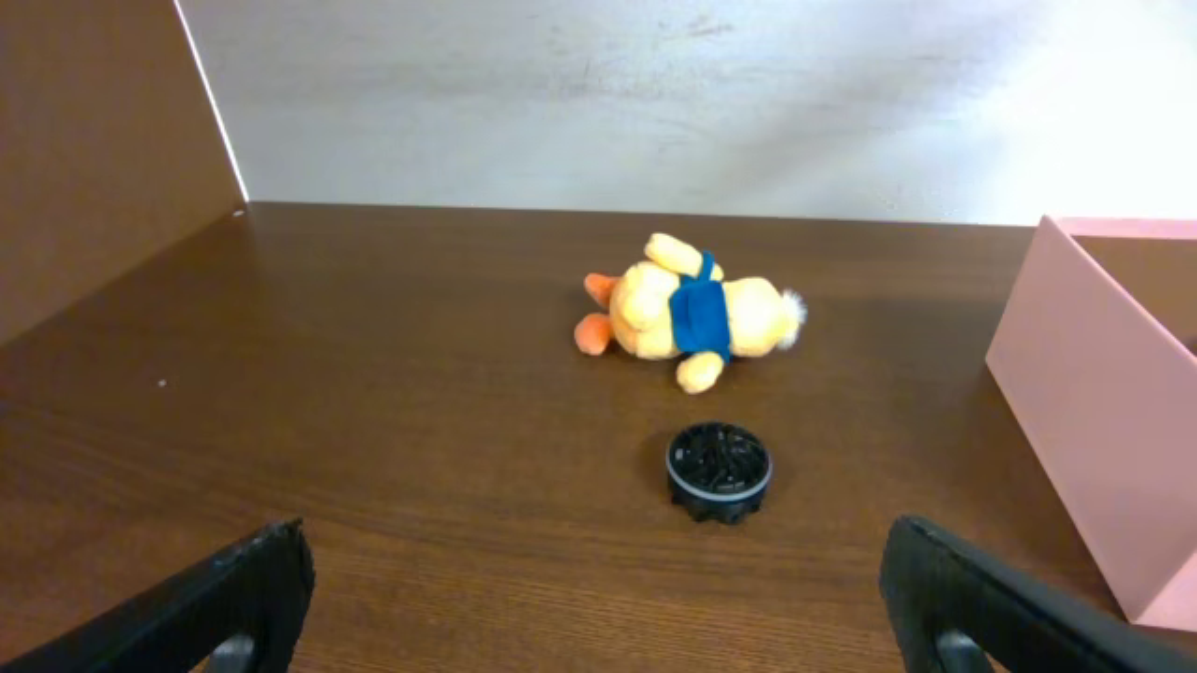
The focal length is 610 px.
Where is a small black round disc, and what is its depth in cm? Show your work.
Location: (717, 457)
Opposite edges: (668, 472), (771, 472)
Apparent size = 771 - 668 = 103 px
Physical size ≈ 5.0 cm
Distance from the camera = focal length · physical size / apparent size = 610 · 5.0 / 103 = 29.6 cm
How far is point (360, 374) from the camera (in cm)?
41.1
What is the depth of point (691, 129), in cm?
55.8
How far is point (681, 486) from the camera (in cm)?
29.6
